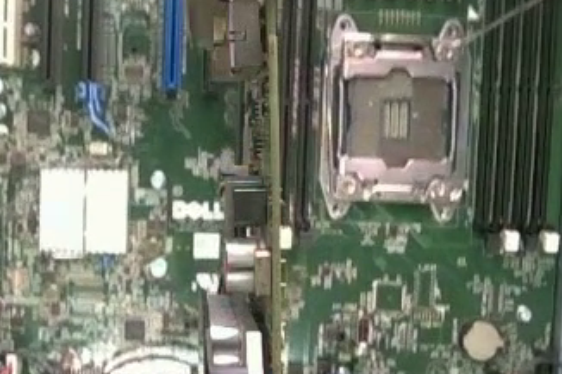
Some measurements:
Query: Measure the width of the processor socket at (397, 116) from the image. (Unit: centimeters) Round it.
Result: approximately 8 cm
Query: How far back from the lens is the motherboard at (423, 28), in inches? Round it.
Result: approximately 14 in
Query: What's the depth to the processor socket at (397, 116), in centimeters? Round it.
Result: approximately 35 cm
